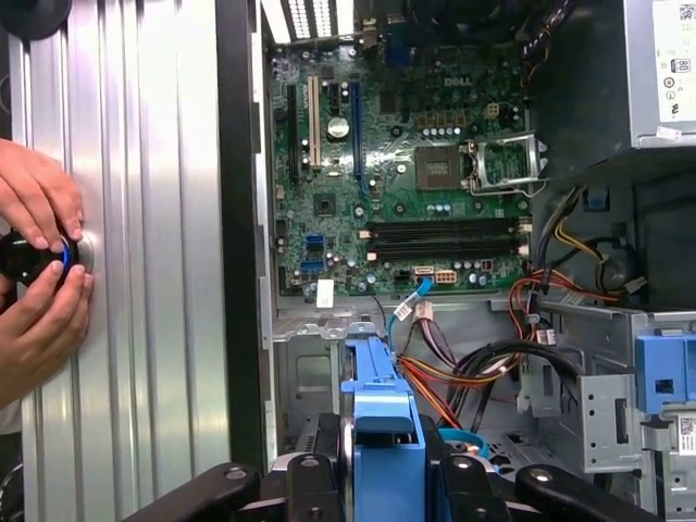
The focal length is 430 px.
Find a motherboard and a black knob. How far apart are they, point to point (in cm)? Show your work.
Motherboard: pixel (402, 147), depth ≈ 41.2 cm
Black knob: pixel (23, 261), depth ≈ 38.7 cm
Offset across the image ≈ 36.5 cm
Depth offset = 41.2 - 38.7 = 2.5 cm
Straight-line distance = sqrt(offset across the image^2 + depth offset^2) = sqrt(36.5^2 + 2.5^2) = 36.6 cm
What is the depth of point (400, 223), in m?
0.41
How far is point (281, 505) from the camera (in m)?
0.10
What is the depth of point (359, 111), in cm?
41.0
